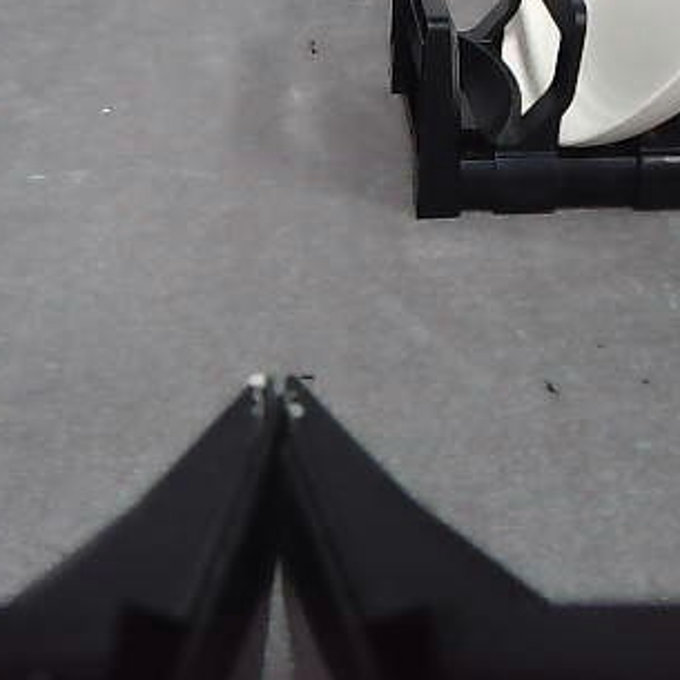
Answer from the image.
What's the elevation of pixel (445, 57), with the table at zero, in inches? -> 2.3 inches.
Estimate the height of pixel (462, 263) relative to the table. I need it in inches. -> 0.0 inches.
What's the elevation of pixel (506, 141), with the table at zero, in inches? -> 0.9 inches.
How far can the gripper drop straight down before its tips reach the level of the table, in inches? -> 4.6 inches.
